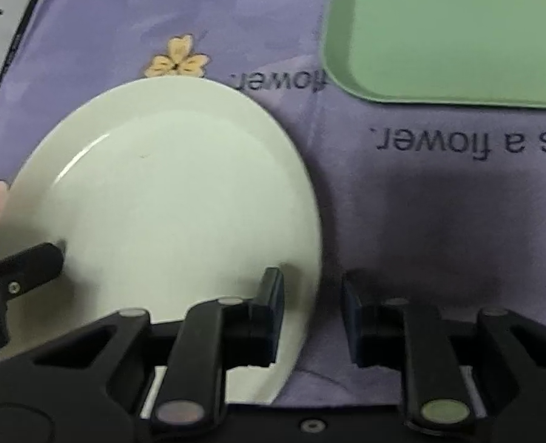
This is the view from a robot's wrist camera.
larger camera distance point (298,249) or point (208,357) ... Point (298,249)
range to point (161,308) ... 20 centimeters
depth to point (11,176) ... 27 centimeters
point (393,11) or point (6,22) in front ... Point (393,11)
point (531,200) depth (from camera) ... 16 centimeters
